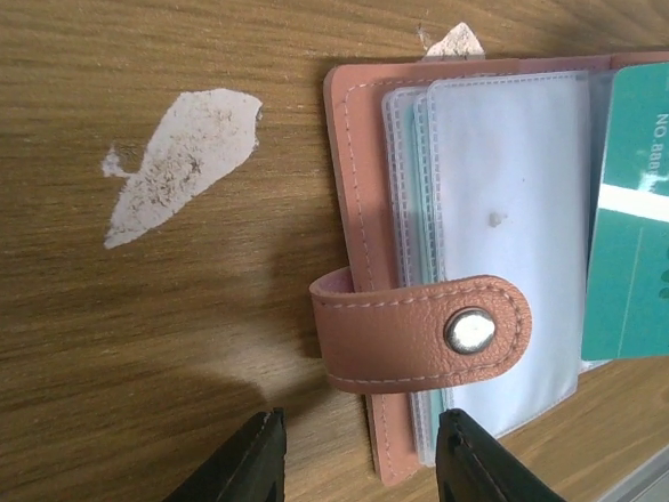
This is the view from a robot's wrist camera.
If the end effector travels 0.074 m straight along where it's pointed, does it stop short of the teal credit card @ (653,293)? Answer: no
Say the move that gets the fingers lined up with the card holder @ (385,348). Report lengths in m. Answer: 0.005 m right / 0.024 m up
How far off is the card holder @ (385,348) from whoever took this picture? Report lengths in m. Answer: about 0.085 m
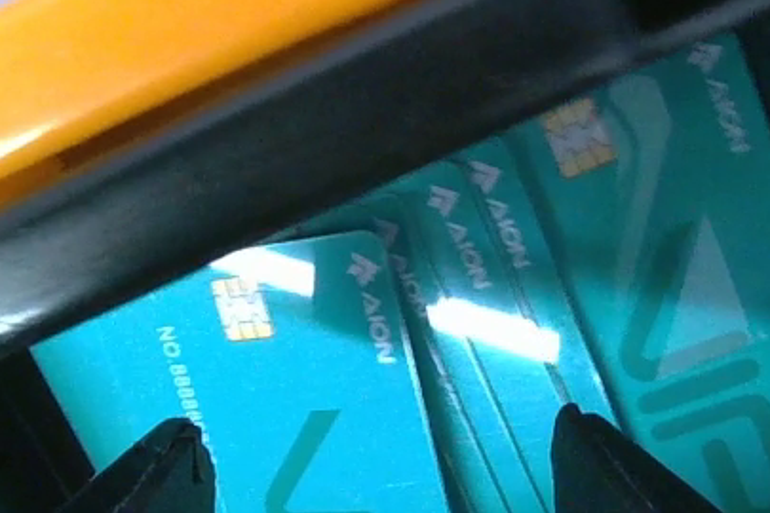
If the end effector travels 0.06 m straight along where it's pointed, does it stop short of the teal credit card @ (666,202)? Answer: no
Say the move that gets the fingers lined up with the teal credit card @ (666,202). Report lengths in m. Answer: 0.043 m right / 0.021 m up
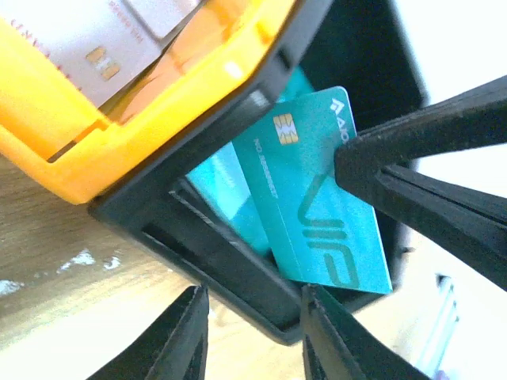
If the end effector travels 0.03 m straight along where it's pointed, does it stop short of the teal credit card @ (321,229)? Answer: yes
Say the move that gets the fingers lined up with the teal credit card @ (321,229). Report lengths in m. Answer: 0.028 m right / 0.001 m up
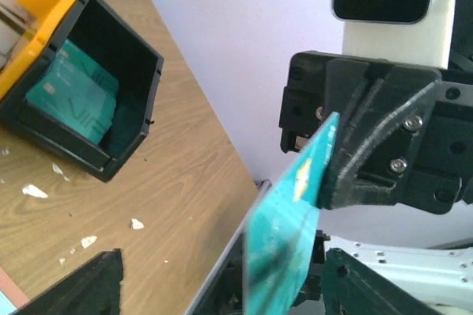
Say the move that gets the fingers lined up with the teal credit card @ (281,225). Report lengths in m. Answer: 0.016 m right / 0.019 m up
